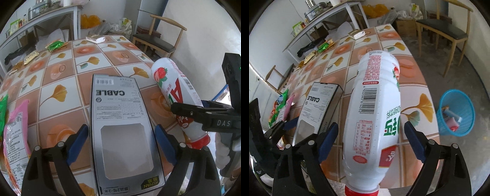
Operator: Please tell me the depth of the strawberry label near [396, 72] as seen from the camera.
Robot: 4.4 in
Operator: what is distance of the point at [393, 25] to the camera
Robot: 41.6 in
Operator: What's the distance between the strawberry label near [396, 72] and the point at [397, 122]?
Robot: 2.4 in
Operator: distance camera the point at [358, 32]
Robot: 12.4 in
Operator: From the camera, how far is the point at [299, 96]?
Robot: 9.9 in
